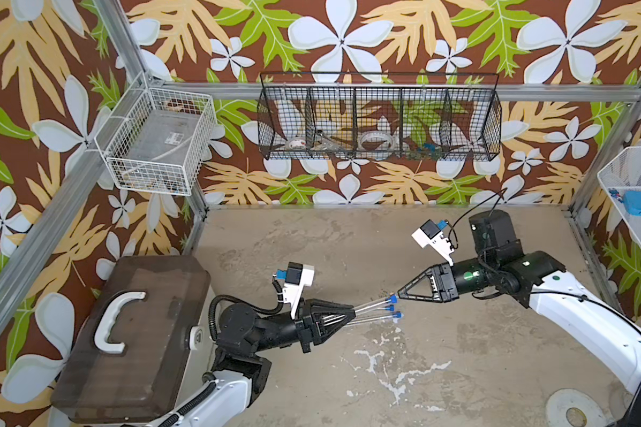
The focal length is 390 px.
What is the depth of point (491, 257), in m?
0.647
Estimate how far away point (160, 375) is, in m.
0.707
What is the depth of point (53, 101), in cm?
68.0
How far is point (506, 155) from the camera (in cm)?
112.3
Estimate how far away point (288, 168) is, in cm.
116.2
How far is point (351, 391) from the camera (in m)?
0.873
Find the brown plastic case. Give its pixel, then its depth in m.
(128, 358), 0.716 m
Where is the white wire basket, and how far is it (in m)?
(157, 140), 0.872 m
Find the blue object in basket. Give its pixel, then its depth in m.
(637, 203), 0.871 m
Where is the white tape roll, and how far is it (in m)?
(571, 413), 0.840 m
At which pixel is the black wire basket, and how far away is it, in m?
(308, 116), 0.987 m
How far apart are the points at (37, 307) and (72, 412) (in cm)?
22.0
